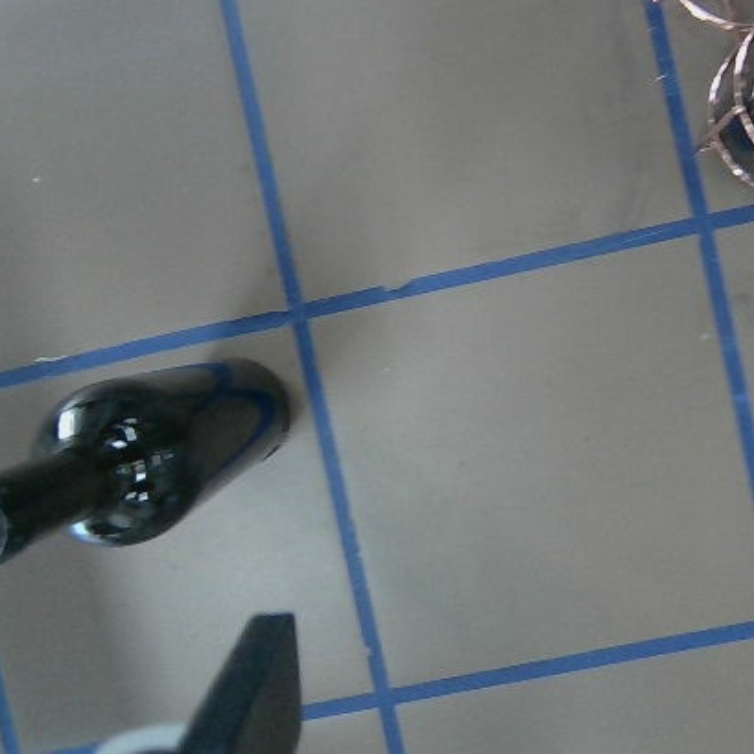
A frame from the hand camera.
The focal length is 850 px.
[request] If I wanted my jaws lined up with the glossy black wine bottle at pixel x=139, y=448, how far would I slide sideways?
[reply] left: 15.2 centimetres
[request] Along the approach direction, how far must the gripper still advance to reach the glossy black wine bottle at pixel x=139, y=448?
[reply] approx. 18.0 centimetres
